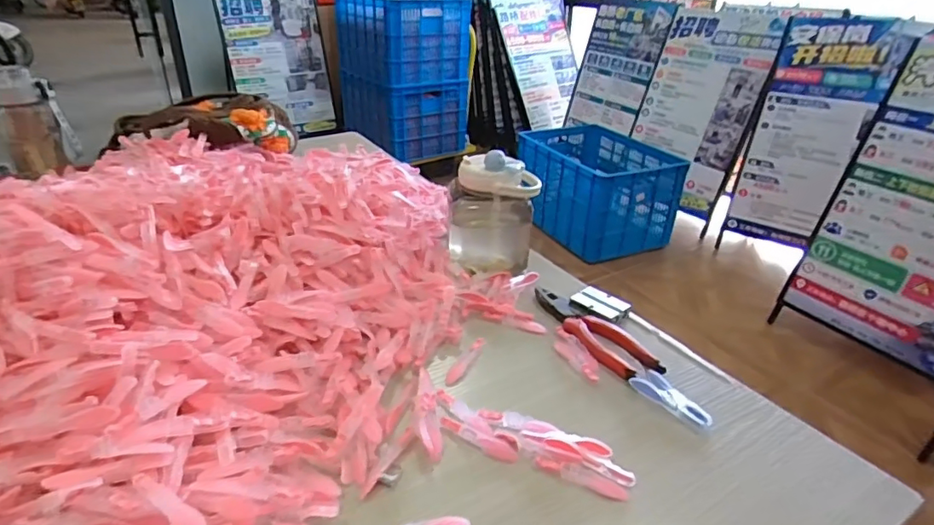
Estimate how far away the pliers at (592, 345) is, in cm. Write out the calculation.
Edges: (540, 287), (662, 375)
Real size across the view ~ 17.7 cm
Apparent size = sqrt((662 - 540)**2 + (375 - 287)**2) = 150 px
Focal length ~ 550 px
Depth = focal length * real size / apparent size = 550 * 17.7 / 150 = 64.9 cm
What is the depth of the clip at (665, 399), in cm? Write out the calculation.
Edges: (636, 375), (712, 423)
Real size across the view ~ 8.6 cm
Apparent size = sqrt((712 - 636)**2 + (423 - 375)**2) = 90 px
Depth = focal length * real size / apparent size = 550 * 8.6 / 90 = 52.6 cm
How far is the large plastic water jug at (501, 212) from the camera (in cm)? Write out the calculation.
Edges: (495, 150), (495, 272)
Real size across the view ~ 16.8 cm
Apparent size = 272 - 150 = 122 px
Depth = focal length * real size / apparent size = 550 * 16.8 / 122 = 75.7 cm
